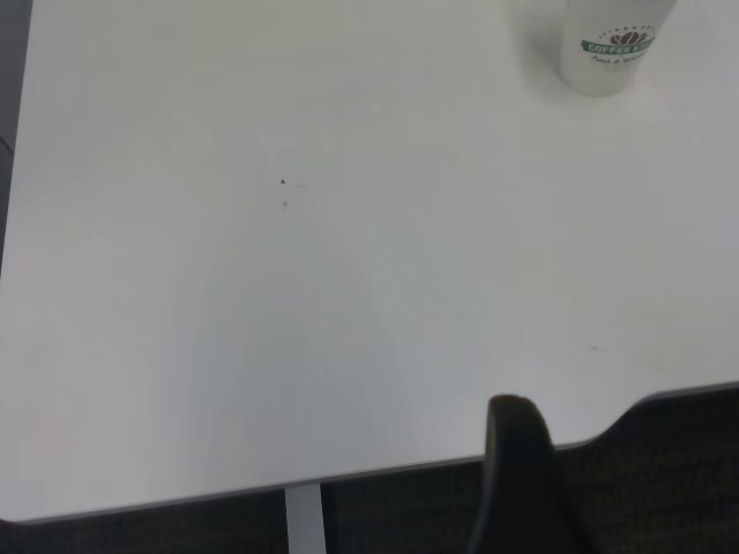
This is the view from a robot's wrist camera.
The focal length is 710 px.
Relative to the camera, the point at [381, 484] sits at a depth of 1.288 metres.
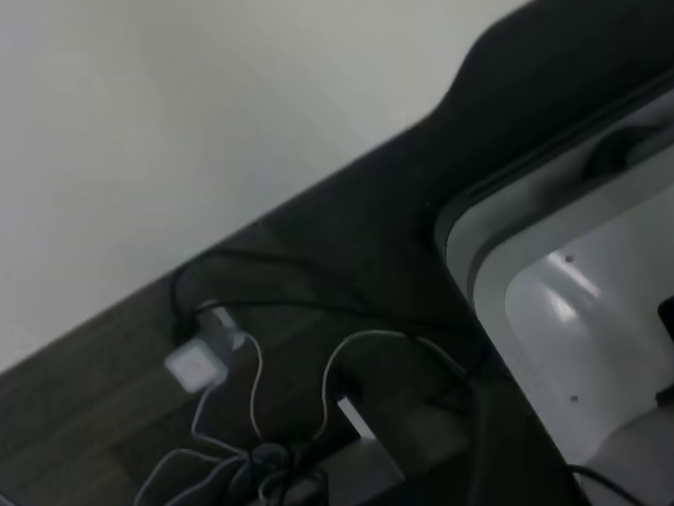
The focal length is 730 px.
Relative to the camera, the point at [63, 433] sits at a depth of 1.624 metres.
